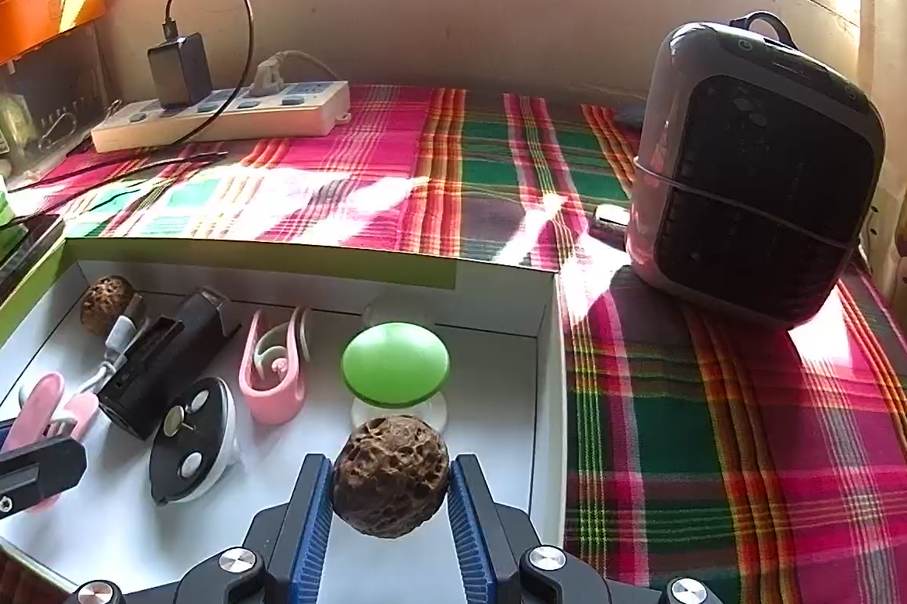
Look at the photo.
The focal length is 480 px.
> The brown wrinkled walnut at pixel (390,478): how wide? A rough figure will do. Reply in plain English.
0.03 m
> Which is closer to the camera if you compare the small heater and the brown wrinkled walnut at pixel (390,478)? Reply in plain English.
The brown wrinkled walnut, it seems.
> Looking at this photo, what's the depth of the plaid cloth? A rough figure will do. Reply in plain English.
The camera is 0.14 m from the plaid cloth.
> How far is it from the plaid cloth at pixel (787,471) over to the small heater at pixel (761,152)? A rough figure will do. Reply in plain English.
roughly 0.13 m
